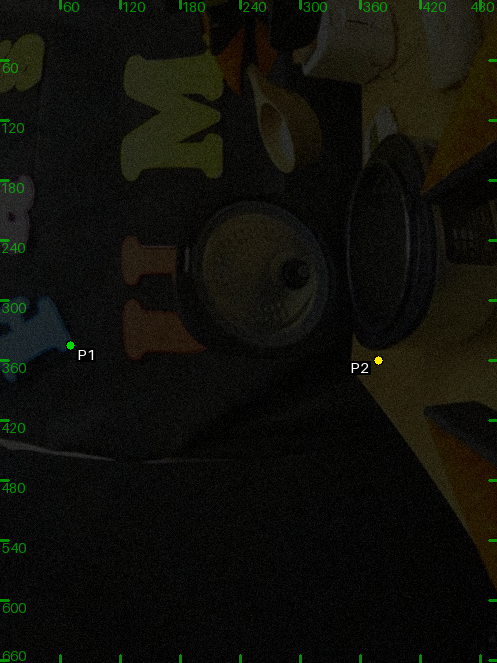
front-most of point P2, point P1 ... Point P2
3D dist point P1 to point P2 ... 90.5 centimeters
